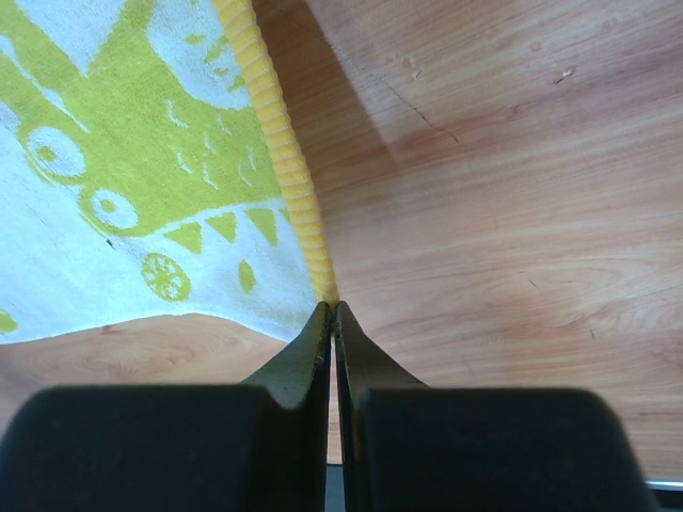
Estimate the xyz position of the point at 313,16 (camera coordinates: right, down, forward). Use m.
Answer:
(-0.007, -0.075, 0.129)

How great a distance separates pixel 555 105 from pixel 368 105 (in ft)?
0.195

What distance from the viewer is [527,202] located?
5.98 inches

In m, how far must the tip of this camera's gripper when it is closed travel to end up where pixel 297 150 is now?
0.060

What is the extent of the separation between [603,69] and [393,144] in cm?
6.7

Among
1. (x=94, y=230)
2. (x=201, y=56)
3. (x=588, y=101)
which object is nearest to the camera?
(x=588, y=101)

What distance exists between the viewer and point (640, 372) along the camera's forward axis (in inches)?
7.63

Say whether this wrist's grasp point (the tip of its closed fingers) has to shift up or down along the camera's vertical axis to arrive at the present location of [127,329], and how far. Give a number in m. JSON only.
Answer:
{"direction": "down", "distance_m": 0.034}

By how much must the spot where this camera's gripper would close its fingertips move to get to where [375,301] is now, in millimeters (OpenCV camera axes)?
(20, 3, 60)

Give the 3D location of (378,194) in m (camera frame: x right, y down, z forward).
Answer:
(0.017, -0.024, 0.167)

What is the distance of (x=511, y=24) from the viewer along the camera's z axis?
0.383 feet

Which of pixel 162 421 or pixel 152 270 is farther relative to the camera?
pixel 152 270

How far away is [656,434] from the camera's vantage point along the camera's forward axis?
8.69 inches

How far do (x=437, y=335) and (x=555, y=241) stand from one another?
7.9 centimetres

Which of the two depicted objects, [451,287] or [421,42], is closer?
[421,42]

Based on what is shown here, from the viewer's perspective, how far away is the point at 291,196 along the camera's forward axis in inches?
6.14

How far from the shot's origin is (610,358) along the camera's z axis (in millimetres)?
193

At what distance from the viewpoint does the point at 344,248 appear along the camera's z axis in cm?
19.1

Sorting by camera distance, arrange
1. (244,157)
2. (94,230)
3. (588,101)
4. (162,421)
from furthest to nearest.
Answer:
(94,230) > (244,157) > (588,101) > (162,421)

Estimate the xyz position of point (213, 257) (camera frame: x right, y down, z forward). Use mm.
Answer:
(-65, 2, 220)

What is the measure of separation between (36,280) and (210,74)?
0.227 metres

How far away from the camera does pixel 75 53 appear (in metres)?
0.159

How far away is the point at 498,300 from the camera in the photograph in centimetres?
18.7

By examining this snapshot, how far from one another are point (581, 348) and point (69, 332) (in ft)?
1.171

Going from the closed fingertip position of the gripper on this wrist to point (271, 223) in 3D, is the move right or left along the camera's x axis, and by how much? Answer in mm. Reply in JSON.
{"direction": "left", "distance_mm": 29}

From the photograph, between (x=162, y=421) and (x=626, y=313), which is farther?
(x=626, y=313)

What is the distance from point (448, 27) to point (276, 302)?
157mm
